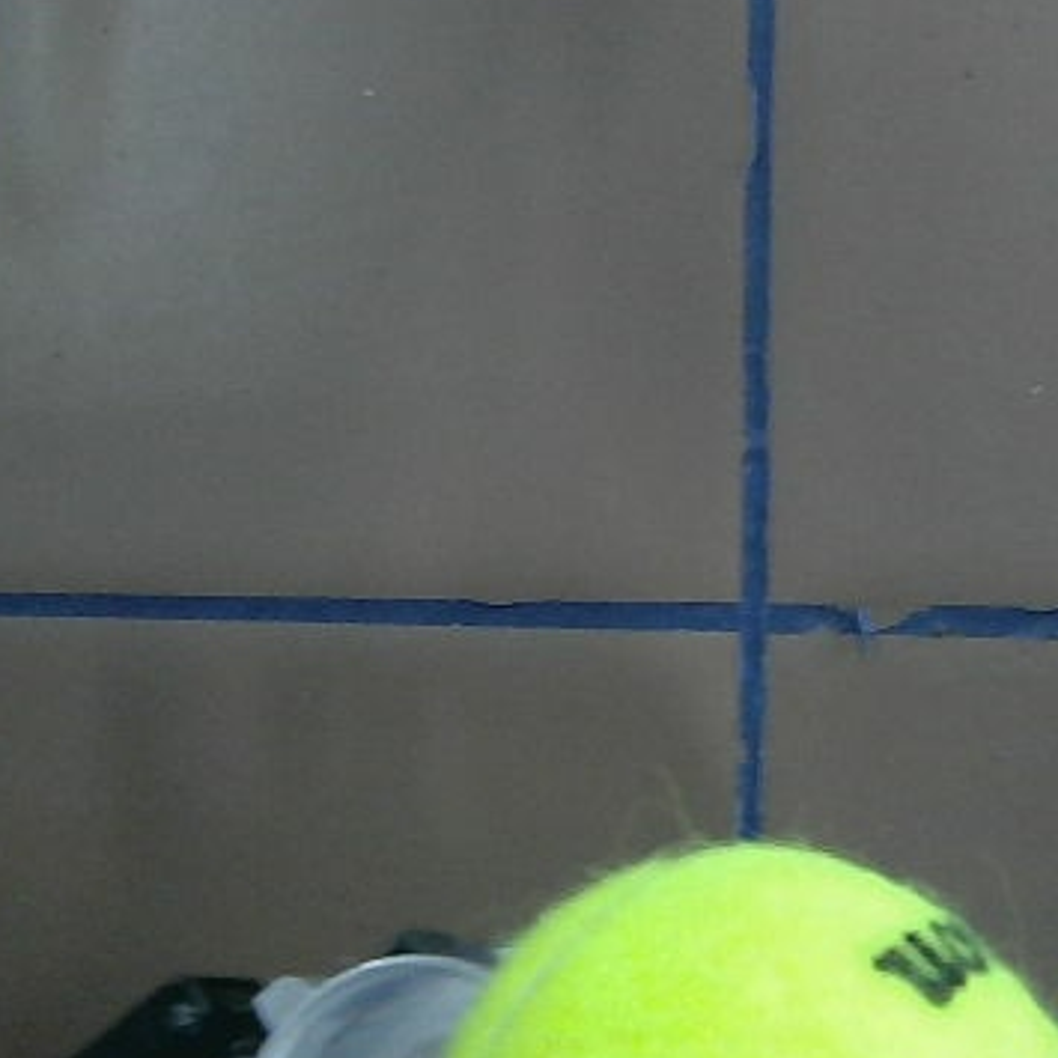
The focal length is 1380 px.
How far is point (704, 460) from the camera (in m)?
0.481
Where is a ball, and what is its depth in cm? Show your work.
Pixel: (734, 1014)
Opposite edges: (469, 1017), (1050, 1017)
Size in the image = 1050 - 469 = 581 px
Real size ≈ 6.3 cm
Distance = focal length · real size / size in the image = 1380 · 6.3 / 581 = 15.0 cm
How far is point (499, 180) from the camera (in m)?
0.536
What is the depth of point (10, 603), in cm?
59.2
